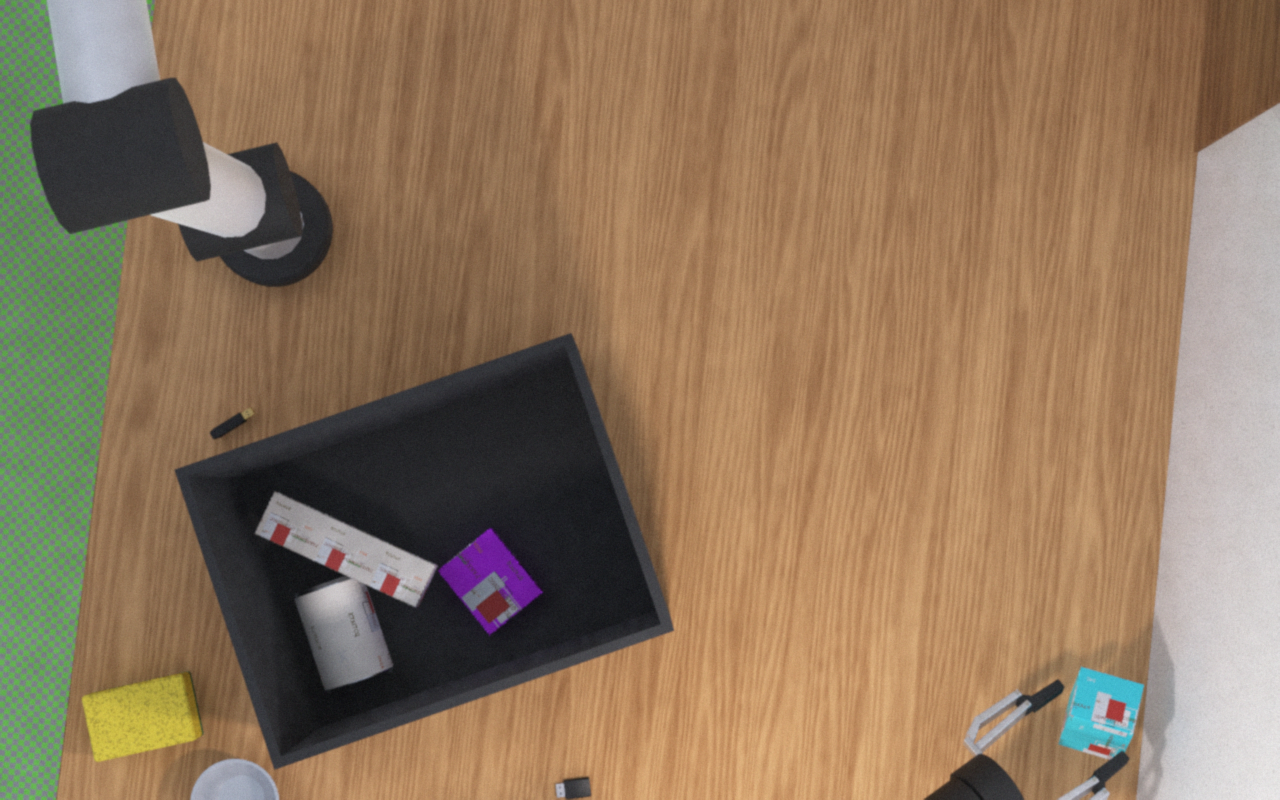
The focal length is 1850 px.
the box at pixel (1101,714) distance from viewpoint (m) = 1.8
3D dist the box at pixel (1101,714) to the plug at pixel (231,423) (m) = 0.9
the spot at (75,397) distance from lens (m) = 2.6
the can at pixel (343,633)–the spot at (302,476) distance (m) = 0.2
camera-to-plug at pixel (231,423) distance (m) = 2.0
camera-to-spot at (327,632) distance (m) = 1.9
